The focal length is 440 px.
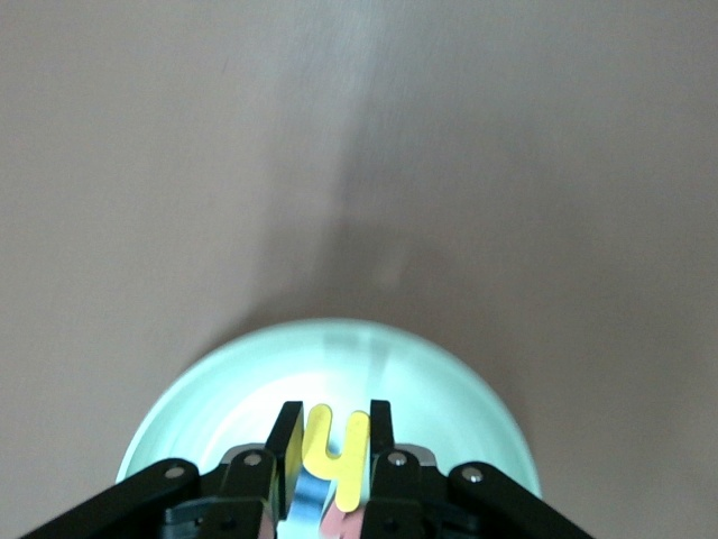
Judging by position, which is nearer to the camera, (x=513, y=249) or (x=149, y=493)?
(x=149, y=493)

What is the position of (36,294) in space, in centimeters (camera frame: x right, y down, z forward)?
(-16.4, 1.0, 21.7)

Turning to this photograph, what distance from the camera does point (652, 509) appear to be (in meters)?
0.233

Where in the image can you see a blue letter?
(301,495)

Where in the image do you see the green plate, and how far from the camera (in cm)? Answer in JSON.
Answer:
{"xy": [213, 399], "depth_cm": 21.0}

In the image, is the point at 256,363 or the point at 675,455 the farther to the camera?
the point at 675,455

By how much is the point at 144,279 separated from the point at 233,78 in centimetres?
11.0

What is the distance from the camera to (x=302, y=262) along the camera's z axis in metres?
0.220

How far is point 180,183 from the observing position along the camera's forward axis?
0.708 feet

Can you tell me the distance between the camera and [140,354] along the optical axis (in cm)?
22.0

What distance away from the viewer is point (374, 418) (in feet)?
0.474

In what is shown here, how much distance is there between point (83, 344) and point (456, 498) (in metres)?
0.201

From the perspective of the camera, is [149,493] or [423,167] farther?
[423,167]

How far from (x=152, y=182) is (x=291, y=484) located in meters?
0.161

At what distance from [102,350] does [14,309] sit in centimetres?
4.8

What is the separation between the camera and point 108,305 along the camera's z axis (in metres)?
0.218

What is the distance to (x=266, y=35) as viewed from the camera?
21.3 centimetres

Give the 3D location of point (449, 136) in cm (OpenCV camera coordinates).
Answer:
(4.4, -6.9, 21.8)

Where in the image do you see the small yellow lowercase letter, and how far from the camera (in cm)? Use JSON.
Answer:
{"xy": [337, 460], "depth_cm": 14.6}

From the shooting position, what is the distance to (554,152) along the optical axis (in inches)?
8.68
